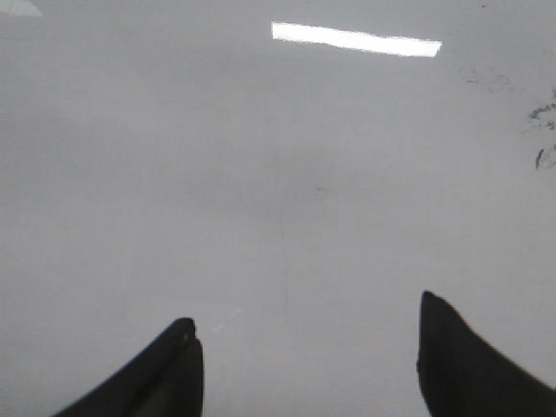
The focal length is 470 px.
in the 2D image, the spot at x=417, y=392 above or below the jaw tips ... below
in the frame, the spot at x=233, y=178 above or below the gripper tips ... above
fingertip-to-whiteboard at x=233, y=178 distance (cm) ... 25.1
